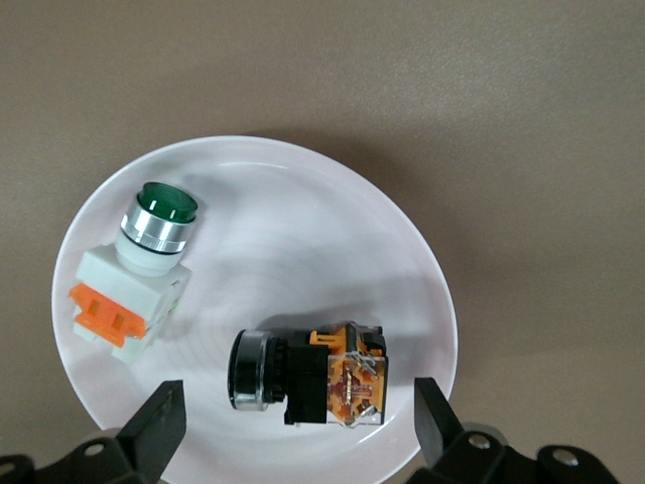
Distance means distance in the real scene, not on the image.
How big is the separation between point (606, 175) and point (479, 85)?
6.4 cm

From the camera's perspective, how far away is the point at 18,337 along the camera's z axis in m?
0.210

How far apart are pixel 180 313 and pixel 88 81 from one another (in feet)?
0.374

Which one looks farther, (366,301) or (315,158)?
(366,301)

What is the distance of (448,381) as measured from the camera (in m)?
0.167

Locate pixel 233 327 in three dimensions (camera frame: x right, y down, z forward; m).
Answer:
(-0.046, 0.042, 0.195)

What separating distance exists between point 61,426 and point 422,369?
0.207 metres

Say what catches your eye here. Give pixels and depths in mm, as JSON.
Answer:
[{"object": "orange switch", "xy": [307, 378], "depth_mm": 165}]

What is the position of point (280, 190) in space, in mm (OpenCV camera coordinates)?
(-19, -23, 169)

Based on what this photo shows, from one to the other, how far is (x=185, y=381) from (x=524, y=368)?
0.170 meters

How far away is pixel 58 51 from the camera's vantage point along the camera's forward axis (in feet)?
0.551

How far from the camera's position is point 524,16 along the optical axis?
5.74 inches

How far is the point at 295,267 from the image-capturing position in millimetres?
182

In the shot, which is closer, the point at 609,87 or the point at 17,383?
the point at 609,87

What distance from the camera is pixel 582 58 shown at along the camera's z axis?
0.147 meters

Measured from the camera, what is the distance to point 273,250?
0.592ft

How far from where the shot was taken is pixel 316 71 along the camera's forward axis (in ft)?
0.521

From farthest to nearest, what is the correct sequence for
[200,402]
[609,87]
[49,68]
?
[200,402], [49,68], [609,87]
